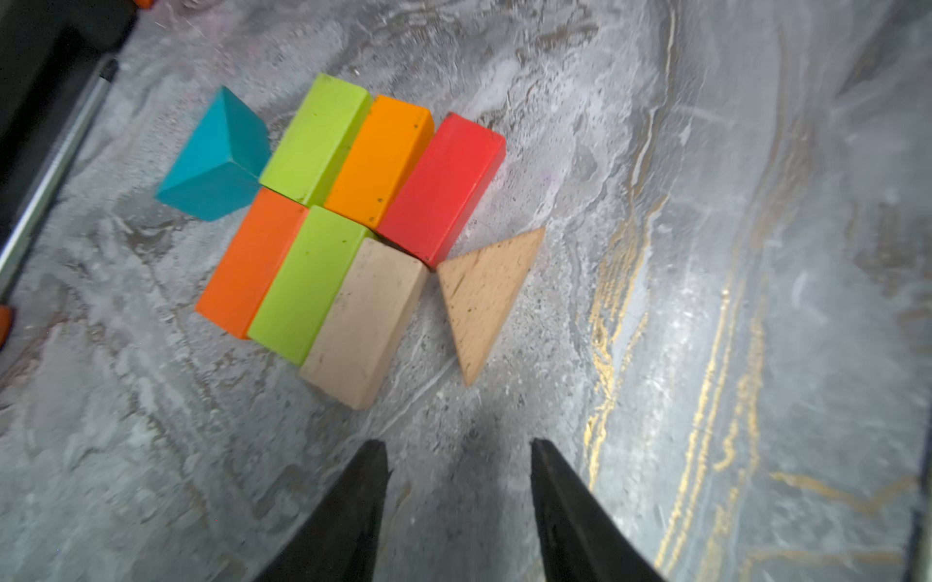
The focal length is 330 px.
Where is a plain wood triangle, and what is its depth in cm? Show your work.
Pixel: (480, 277)
Edge pixels: (437, 274), (510, 309)
Span in the image = √((510 - 437)² + (309 - 274)²) = 81 px
Real span ≈ 3.1 cm
Depth = focal length × real span / span in the image = 330 × 3.1 / 81 = 12.6 cm
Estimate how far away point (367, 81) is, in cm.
16.8
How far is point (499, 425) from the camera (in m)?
0.125
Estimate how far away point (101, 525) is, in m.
0.143
